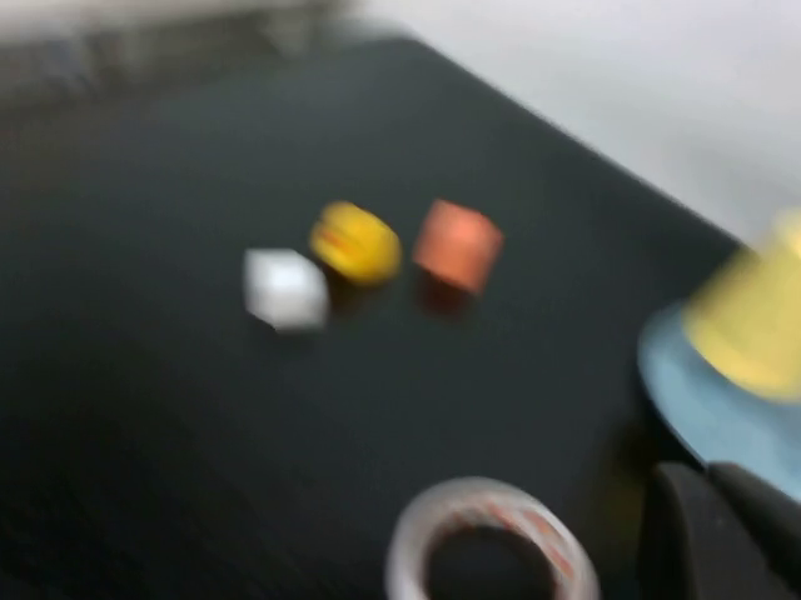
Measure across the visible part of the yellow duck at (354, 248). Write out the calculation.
Real span ≈ 4.3 cm
Opposite edges: (339, 271), (376, 216)
Span in pixels = sqrt((376 - 339)^2 + (271 - 216)^2) = 66 px
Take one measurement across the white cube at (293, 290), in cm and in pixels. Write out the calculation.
Real span ≈ 5.0 cm
Opposite edges: (244, 290), (326, 290)
Span in pixels = 326 - 244 = 82 px
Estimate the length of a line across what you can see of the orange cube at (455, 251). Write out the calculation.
Real span ≈ 5.0 cm
Opposite edges: (443, 280), (473, 210)
Span in pixels = sqrt((473 - 443)^2 + (280 - 210)^2) = 76 px
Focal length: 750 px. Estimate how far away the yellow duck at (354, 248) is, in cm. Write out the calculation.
Distance from the camera = focal length * real span / span in pixels = 750 * 4.3 / 66 = 48.9 cm
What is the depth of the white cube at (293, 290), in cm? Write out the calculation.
Distance from the camera = focal length * real span / span in pixels = 750 * 5.0 / 82 = 45.7 cm
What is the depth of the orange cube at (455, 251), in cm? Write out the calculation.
Distance from the camera = focal length * real span / span in pixels = 750 * 5.0 / 76 = 49.3 cm
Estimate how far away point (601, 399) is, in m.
0.45
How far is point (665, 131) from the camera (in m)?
0.67
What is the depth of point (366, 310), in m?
0.47
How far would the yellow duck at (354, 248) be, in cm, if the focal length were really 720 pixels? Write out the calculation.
Distance from the camera = focal length * real span / span in pixels = 720 * 4.3 / 66 = 46.9 cm
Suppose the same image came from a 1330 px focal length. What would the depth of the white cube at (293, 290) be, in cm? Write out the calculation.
Distance from the camera = focal length * real span / span in pixels = 1330 * 5.0 / 82 = 81.1 cm
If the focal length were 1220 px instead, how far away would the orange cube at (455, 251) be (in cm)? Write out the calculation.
Distance from the camera = focal length * real span / span in pixels = 1220 * 5.0 / 76 = 80.3 cm
